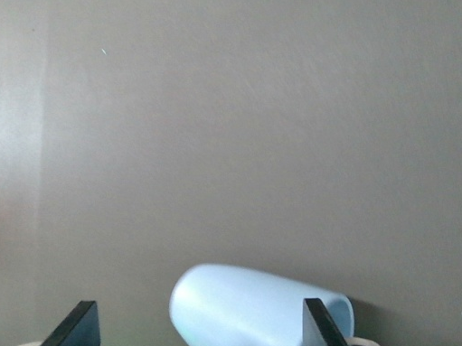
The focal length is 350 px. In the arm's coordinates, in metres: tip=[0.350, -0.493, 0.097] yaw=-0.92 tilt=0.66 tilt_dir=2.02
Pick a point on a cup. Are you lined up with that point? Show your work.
Cup: at (240, 331)
Going straight down, the gripper lands at: (247, 302)
Offset right in the picture: about 0.001 m
Offset up in the picture: about -0.012 m
Picture right, in the arm's axes = (cos(yaw), sin(yaw)) = (cos(-0.92), sin(-0.92)) = (0.606, -0.796)
Picture up, in the arm's axes = (-sin(yaw), cos(yaw)) = (0.796, 0.606)
Move = offset right * picture right + offset up * picture up = 0.001 * (0.606, -0.796) + (-0.012) * (0.796, 0.606) = (-0.009, -0.008) m
New position = tip + move = (0.350, -0.493) + (-0.009, -0.008) = (0.341, -0.501) m
Distance to move = sqrt((-0.009)^2 + (-0.008)^2) = 0.012 m
Lined up (within 0.02 m)? 0.012 < 0.02, so yes
